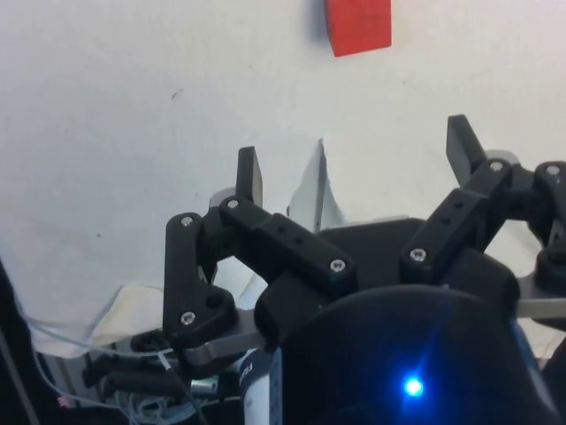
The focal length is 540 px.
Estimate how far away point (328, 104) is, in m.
0.549
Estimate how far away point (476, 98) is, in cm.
55.9
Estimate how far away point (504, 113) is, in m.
0.574
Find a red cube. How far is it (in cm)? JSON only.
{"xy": [357, 26], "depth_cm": 44.8}
